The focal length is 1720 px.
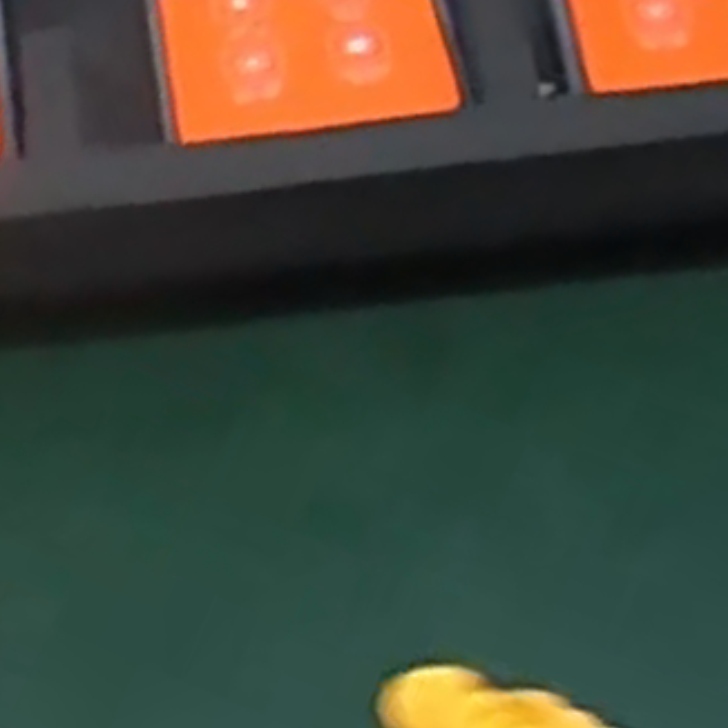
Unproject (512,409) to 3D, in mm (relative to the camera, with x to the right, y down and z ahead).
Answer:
(37, 11, 429)

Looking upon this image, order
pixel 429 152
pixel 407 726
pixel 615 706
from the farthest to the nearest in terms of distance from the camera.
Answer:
pixel 429 152 → pixel 615 706 → pixel 407 726

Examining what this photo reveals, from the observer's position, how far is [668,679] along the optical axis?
38.5 cm

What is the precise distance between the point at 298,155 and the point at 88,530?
10.7 cm

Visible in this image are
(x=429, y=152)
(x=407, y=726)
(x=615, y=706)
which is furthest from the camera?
(x=429, y=152)

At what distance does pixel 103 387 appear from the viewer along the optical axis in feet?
1.452

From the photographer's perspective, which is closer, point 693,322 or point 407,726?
point 407,726

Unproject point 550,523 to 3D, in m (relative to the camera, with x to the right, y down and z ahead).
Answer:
(0.044, 0.038, 0.410)

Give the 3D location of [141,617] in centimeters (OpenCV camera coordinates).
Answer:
(-5.3, 6.1, 40.9)

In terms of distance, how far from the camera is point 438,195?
0.423 metres

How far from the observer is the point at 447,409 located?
43.0 cm

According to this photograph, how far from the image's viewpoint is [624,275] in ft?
1.481

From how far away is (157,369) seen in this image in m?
0.444

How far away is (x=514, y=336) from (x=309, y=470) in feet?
0.210

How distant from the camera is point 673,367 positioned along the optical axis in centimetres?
43.2

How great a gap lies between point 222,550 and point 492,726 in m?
0.102

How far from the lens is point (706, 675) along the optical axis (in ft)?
1.264

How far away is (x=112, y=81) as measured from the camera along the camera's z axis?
0.453 metres

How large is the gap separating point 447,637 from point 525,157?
11.7 cm

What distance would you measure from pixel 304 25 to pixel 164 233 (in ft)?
0.261

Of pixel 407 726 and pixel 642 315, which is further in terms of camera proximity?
pixel 642 315

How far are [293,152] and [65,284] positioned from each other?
0.066 metres

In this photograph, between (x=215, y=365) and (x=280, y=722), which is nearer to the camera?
(x=280, y=722)
